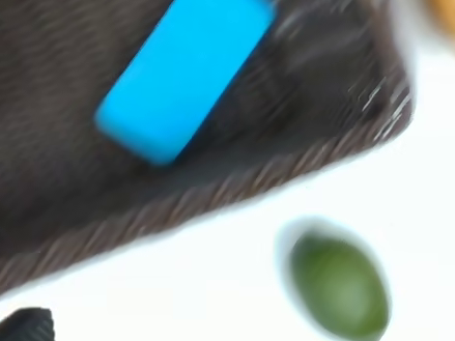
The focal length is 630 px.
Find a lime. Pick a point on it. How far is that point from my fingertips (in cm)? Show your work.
Where the fingertips would meet: pixel (262, 327), depth ≈ 12.4 cm
Lime: pixel (340, 288), depth ≈ 34.8 cm
Ahead = object depth − fingertip depth = 34.8 − 12.4 = 22.4 cm
Right of the fingertips ≈ 4.9 cm
Down from the fingertips ≈ 3.3 cm
Total distance = √(ahead² + right² + down²) = √(22.4² + 4.9² + 3.3²) = 23.2 cm
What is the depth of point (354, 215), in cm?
40.2
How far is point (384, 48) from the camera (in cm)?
31.3
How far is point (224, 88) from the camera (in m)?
0.34
